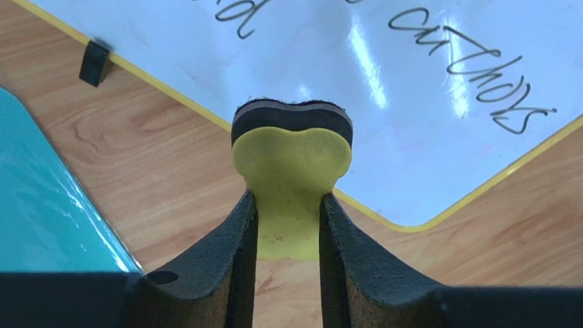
Question: The yellow eraser at (292, 154) — depth?
(A) 12.7 centimetres
(B) 20.3 centimetres
(C) 4.9 centimetres
(D) 7.9 centimetres
Answer: A

Question: The point at (108, 108) — depth?
(A) 106.5 centimetres
(B) 29.1 centimetres
(C) 203.7 centimetres
(D) 55.7 centimetres
Answer: B

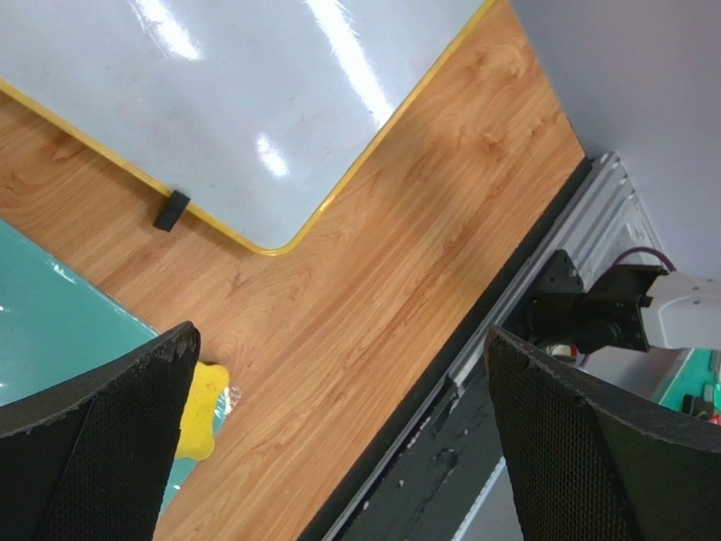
Question: The whiteboard at (227, 90) — depth?
(A) 7.7 centimetres
(B) 3.7 centimetres
(C) 33.1 centimetres
(D) 16.0 centimetres
Answer: C

Question: The point at (415, 152) — depth?
(A) 28.3 centimetres
(B) 97.6 centimetres
(C) 52.6 centimetres
Answer: C

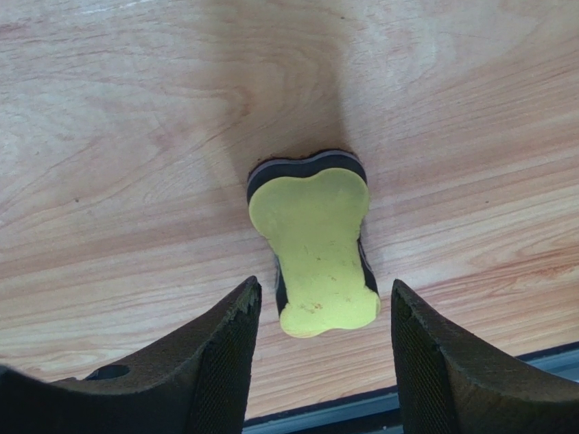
Question: The point at (264, 5) — depth?
(A) 12.1 centimetres
(B) 26.1 centimetres
Answer: A

Question: The yellow bone-shaped eraser at (314, 242) — depth?
(A) 22.5 centimetres
(B) 14.4 centimetres
Answer: B

